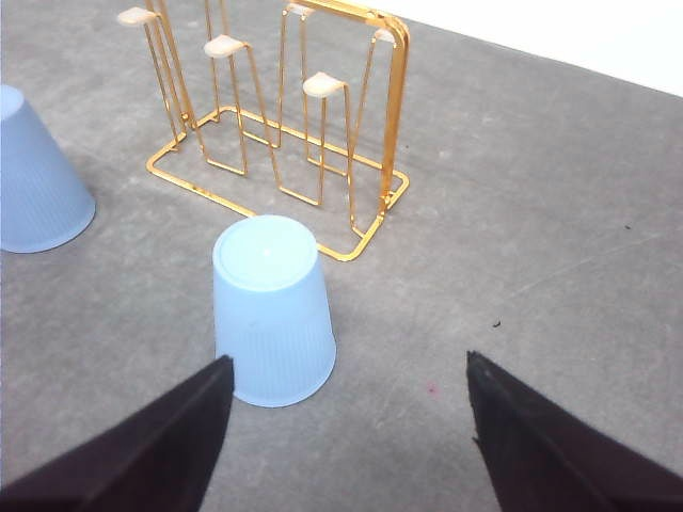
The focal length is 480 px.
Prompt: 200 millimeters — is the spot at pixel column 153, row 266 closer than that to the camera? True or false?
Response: false

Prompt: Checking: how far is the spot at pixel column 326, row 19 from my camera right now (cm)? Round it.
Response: 69

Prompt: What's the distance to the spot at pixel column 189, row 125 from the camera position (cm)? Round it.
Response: 51

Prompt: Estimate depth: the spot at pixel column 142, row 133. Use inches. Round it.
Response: 20

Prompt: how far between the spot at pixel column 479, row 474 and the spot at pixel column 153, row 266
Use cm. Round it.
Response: 28

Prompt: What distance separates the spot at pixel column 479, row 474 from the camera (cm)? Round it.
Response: 30

